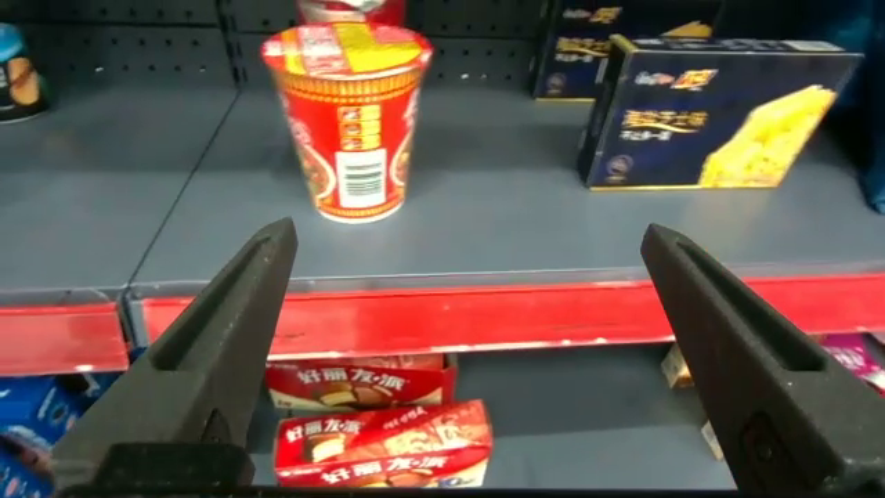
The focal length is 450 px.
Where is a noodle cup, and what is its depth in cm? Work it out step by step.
Position in the image: (349, 118)
Edges: (282, 102), (414, 127)
Size in the image = √((414 - 282)² + (127 - 102)²) = 134 px
Actual size ≈ 7.8 cm
Depth = focal length · actual size / size in the image = 450 · 7.8 / 134 = 26.2 cm
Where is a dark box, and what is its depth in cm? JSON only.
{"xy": [712, 112], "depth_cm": 31.7}
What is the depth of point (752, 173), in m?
0.35
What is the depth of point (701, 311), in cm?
9.5
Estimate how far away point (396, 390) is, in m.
0.59
